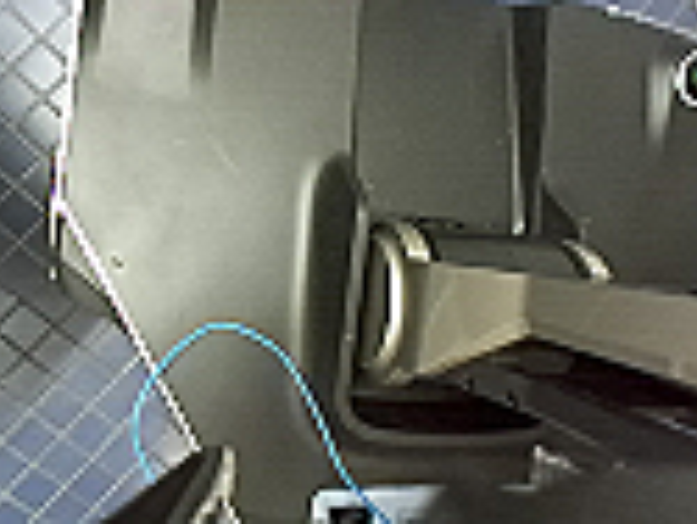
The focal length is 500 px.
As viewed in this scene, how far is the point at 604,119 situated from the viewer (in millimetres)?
512

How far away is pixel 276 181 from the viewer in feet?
1.331

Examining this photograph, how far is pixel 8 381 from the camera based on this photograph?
2.035ft

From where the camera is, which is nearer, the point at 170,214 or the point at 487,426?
the point at 170,214

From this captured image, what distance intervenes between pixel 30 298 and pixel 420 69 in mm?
559

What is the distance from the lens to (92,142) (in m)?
0.358

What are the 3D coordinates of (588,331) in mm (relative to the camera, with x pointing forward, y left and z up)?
(228, -104, -31)

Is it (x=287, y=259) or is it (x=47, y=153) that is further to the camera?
(x=47, y=153)

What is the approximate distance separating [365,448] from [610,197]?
13.33 inches

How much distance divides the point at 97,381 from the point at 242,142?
453mm

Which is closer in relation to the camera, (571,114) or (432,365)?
(432,365)

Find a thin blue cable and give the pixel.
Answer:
(264, 342)

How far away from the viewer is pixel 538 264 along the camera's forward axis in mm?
369

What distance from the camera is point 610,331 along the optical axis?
21.9cm

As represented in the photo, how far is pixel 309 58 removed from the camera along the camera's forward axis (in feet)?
1.385

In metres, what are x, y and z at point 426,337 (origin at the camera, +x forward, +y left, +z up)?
(0.323, -0.049, -0.048)

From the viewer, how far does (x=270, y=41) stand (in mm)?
412

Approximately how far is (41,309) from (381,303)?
1.677 feet
